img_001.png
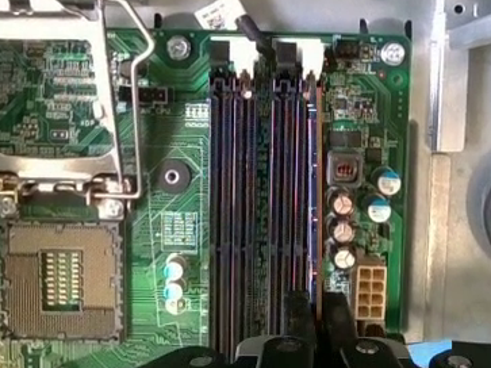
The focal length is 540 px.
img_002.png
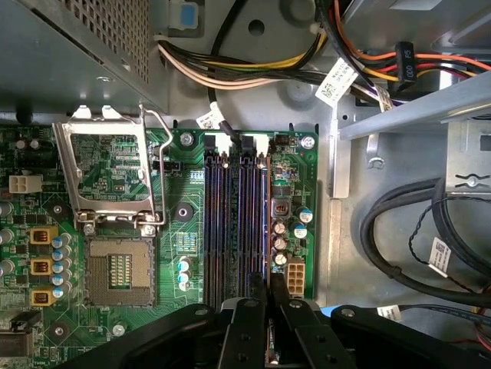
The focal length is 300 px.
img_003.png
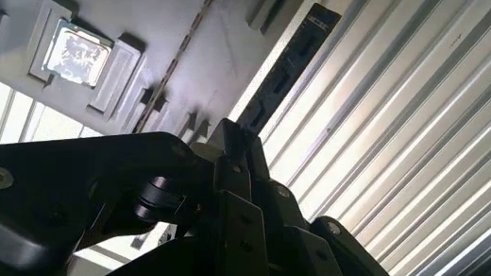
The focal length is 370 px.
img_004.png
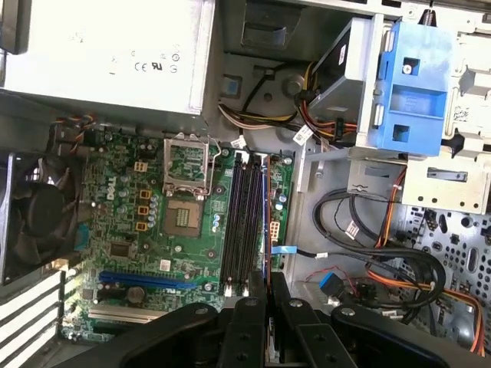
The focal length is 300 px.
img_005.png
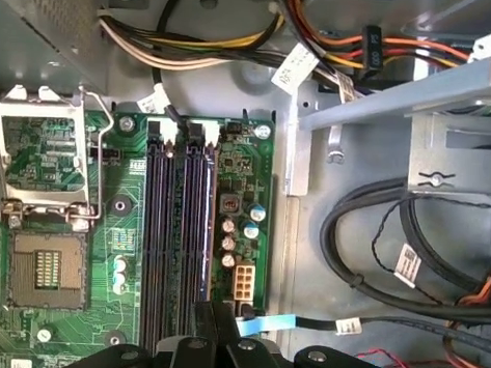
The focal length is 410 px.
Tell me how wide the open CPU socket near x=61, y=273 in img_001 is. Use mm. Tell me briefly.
The open CPU socket near x=61, y=273 in img_001: about 40 mm.
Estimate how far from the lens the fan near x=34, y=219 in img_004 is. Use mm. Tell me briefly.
232 mm or so.
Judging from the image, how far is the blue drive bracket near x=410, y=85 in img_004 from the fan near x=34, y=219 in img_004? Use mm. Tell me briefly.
Around 286 mm.
